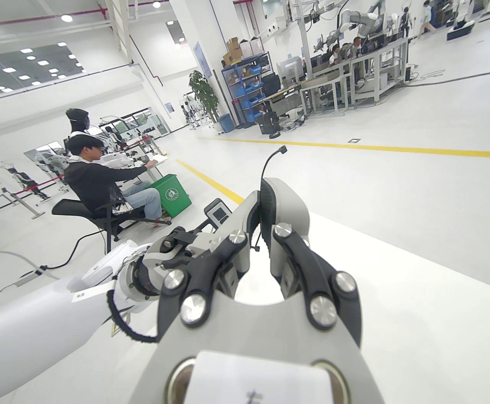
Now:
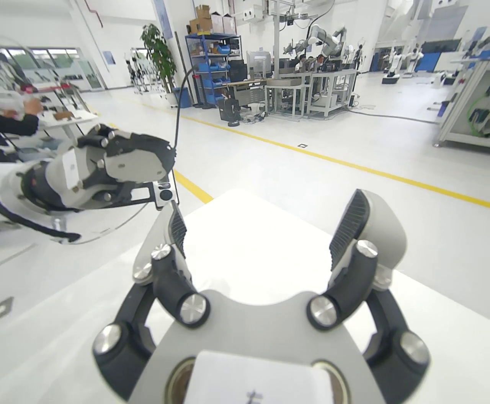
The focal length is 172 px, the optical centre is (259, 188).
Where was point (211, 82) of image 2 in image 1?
[248, 102]
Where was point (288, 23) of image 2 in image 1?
[314, 20]
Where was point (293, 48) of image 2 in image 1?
[324, 43]
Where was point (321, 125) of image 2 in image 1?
[373, 112]
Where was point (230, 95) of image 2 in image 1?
[267, 109]
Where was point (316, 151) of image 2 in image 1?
[371, 143]
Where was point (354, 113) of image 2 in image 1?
[414, 87]
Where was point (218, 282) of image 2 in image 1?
hidden
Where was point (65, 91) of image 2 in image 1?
[145, 142]
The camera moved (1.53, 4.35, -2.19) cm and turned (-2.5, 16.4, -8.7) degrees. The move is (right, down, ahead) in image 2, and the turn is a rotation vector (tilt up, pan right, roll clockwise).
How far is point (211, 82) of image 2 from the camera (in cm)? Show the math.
In image 1: (248, 102)
Lens distortion: small
Corrected for the turn = (248, 102) rotated by (2.5, -16.4, 8.7) degrees = (211, 83)
Parallax in y = 83 − 82 = 1 px, too small to triangulate
Estimated depth ≈ 434.1 cm
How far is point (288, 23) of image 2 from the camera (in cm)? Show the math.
In image 1: (314, 20)
Lens distortion: small
Corrected for the turn = (314, 20) rotated by (2.5, -16.4, 8.7) degrees = (289, 24)
Parallax in x = 289 − 288 = 1 px, too small to triangulate
Estimated depth ≈ 353.3 cm
